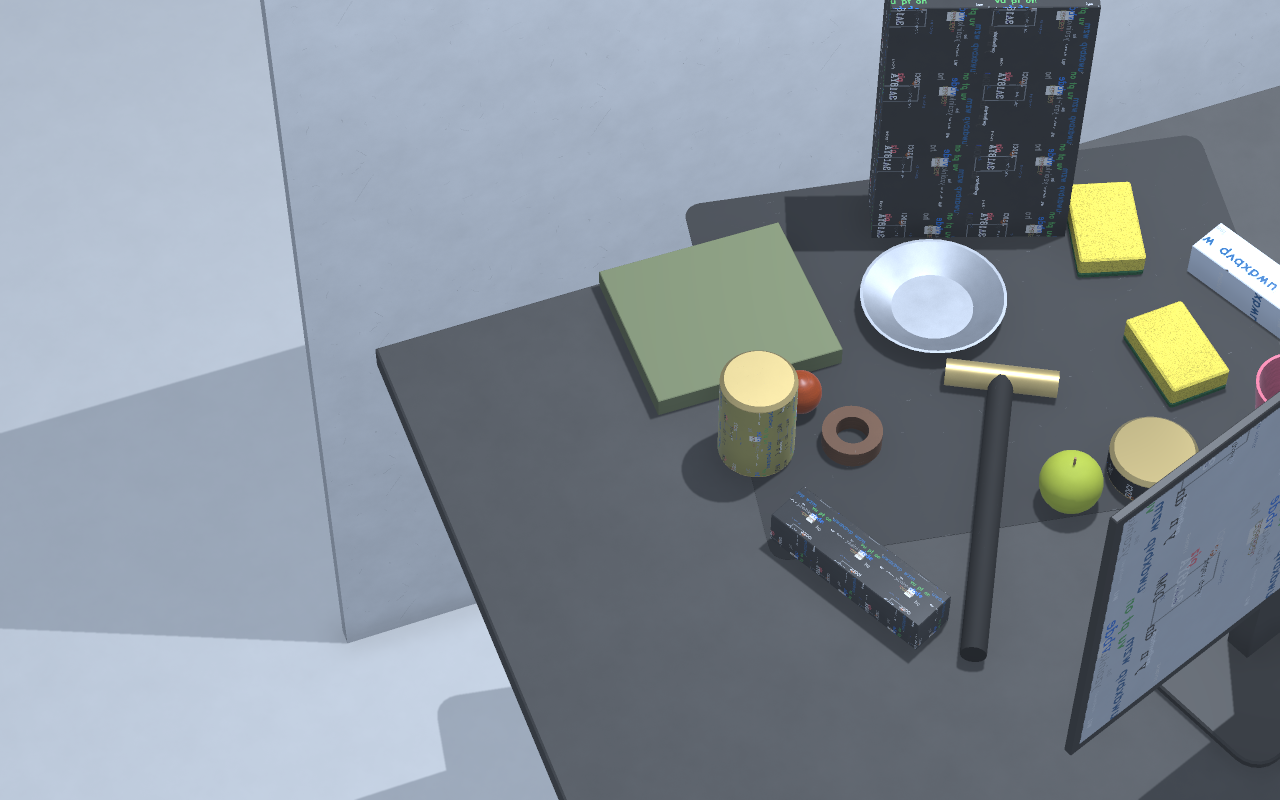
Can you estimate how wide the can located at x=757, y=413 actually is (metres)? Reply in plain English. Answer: Looks like 0.07 metres.
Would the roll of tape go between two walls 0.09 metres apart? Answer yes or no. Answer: yes
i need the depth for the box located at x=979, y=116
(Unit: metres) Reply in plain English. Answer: I'd estimate 3.18 metres.
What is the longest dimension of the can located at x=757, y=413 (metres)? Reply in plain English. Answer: About 0.12 metres.
